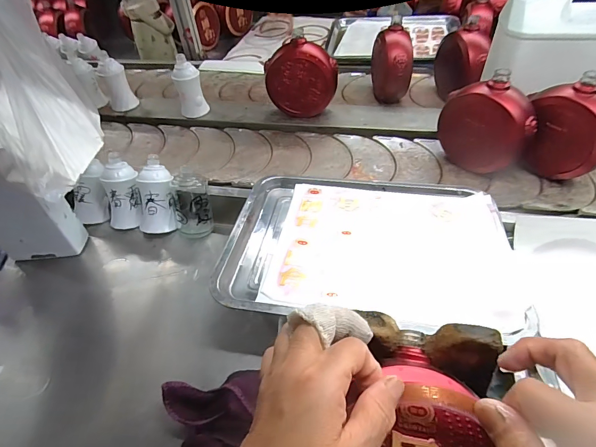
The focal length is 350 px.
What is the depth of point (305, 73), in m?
0.669
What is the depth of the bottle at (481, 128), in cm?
56.0
